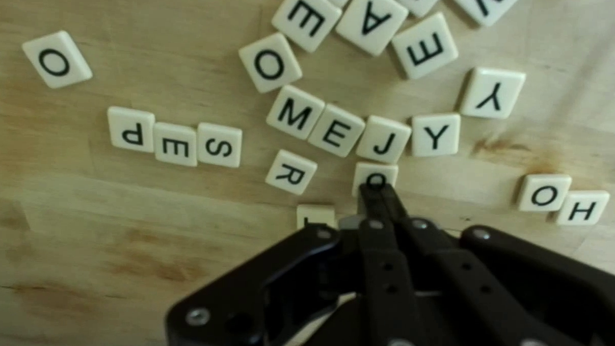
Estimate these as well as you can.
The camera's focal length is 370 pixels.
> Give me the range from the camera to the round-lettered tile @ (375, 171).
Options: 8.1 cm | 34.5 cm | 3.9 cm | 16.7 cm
16.7 cm
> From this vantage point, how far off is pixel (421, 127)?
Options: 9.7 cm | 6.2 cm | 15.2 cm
15.2 cm
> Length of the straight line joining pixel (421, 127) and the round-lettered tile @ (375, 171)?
2.8 cm
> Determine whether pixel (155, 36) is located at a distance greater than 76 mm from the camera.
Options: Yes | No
Yes
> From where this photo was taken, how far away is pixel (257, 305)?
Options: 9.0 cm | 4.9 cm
9.0 cm
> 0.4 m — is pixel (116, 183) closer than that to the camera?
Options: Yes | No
Yes
